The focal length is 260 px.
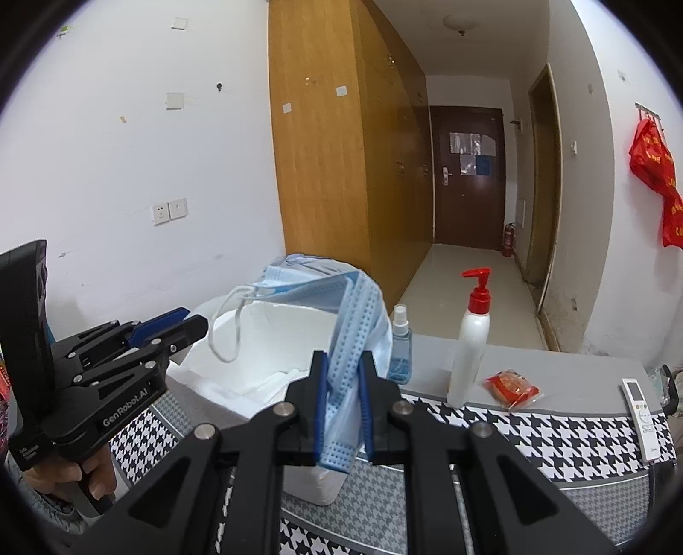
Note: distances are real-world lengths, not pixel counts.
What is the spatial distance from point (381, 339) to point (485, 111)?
12.846 feet

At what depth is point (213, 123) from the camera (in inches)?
39.02

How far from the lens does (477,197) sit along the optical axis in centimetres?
310.5

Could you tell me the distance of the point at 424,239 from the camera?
118.75 inches

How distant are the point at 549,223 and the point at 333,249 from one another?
214.1 centimetres

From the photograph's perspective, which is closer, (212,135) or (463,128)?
(212,135)

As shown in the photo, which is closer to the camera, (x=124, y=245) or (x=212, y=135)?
(x=124, y=245)

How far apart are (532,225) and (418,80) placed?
2.128 metres

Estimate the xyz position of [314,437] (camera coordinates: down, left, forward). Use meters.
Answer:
(0.042, 0.008, 0.066)

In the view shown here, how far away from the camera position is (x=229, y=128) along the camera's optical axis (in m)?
1.085

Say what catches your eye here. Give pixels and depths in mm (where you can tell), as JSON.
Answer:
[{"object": "houndstooth-covered bench", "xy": [555, 431]}, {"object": "red snack packet", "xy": [512, 384], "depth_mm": 313}, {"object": "small spray bottle", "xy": [401, 341], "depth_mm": 362}, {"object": "blue face mask", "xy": [354, 324], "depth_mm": 111}, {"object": "red-topped pump bottle", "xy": [471, 341], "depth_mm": 279}, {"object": "remote control", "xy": [643, 401]}]

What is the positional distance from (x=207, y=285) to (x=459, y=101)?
3.722 m

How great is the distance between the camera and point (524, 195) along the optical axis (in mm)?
2357

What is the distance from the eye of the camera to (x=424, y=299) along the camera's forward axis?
219.8 cm

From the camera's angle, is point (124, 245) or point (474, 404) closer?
point (474, 404)

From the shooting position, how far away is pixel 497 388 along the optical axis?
1.058 ft

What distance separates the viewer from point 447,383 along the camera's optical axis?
0.374 m

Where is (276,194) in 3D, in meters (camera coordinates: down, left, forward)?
(-0.599, 0.407, 1.516)
